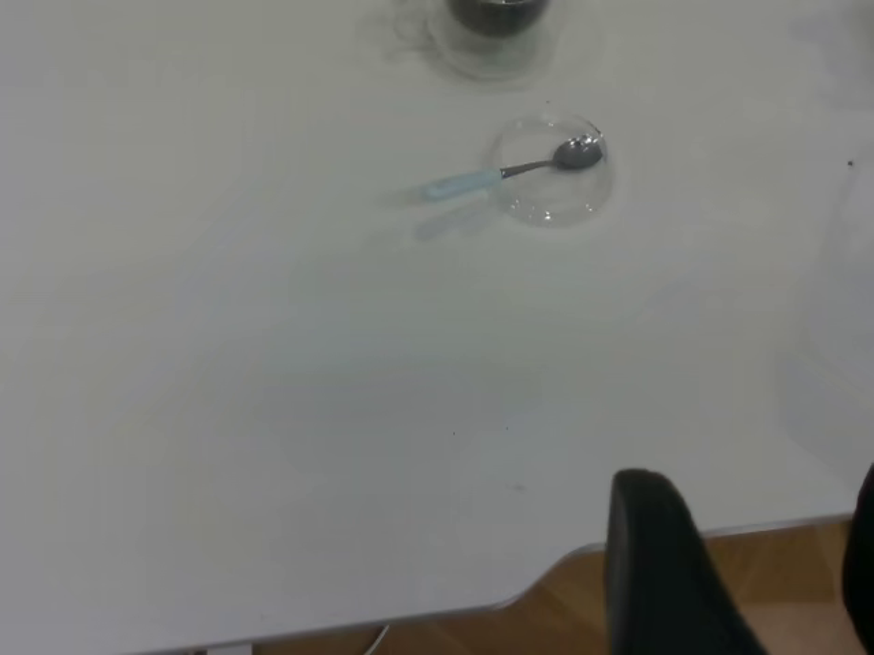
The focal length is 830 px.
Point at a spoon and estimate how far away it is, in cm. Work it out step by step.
Position in the image: (578, 153)
Opposite edges: (428, 199), (601, 147)
Span in pixels = √((601 - 428)² + (199 - 147)²) = 181 px
True span ≈ 12.6 cm
Depth = focal length · true span / span in pixels = 830 · 12.6 / 181 = 57.8 cm
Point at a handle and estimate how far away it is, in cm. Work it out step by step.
Position in the image: (459, 184)
Opposite edges: (422, 194), (502, 174)
Span in pixels = √((502 - 422)² + (194 - 174)²) = 82 px
True span ≈ 5.6 cm
Depth = focal length · true span / span in pixels = 830 · 5.6 / 82 = 56.7 cm
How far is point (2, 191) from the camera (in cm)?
53.6
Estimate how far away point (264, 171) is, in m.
0.56
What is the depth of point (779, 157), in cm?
58.6
